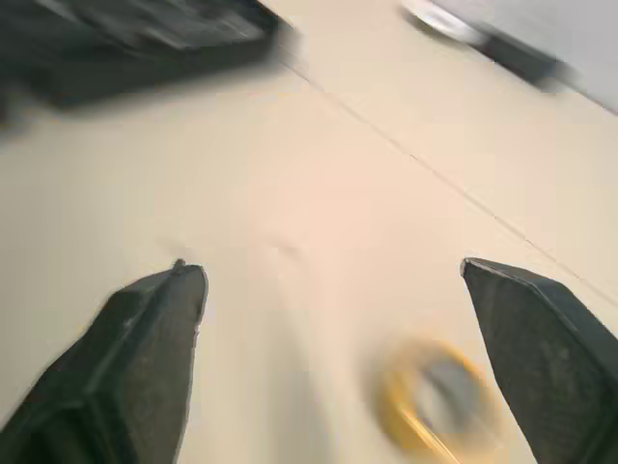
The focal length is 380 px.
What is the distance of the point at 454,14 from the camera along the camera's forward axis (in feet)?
1.955

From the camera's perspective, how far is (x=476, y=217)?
0.899 ft

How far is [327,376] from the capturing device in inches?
6.22

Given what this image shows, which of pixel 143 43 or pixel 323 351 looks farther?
pixel 143 43

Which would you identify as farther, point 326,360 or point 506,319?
point 326,360

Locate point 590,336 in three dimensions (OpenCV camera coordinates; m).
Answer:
(0.044, 0.016, 0.059)

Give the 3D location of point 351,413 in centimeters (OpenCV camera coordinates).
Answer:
(1.7, 7.2, 15.1)

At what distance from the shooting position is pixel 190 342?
87mm

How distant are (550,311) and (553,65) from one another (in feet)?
1.844

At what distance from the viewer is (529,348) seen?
7.2 cm

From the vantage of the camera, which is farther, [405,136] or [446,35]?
[446,35]

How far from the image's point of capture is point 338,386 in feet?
0.514

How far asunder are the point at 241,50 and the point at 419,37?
1.004ft

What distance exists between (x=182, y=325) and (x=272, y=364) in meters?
0.081

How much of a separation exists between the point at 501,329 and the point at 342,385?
0.091m

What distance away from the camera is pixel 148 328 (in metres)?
0.063

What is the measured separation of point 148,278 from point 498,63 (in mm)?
580

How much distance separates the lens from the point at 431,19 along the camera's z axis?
0.554 m

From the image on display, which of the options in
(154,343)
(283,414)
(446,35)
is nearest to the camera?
(154,343)

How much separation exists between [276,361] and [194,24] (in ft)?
0.825

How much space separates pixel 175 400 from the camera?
0.239 feet

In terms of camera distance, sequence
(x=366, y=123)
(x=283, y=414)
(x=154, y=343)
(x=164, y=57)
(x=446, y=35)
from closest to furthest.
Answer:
(x=154, y=343), (x=283, y=414), (x=164, y=57), (x=366, y=123), (x=446, y=35)

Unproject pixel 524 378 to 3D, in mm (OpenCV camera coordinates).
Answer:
(42, 28, 73)
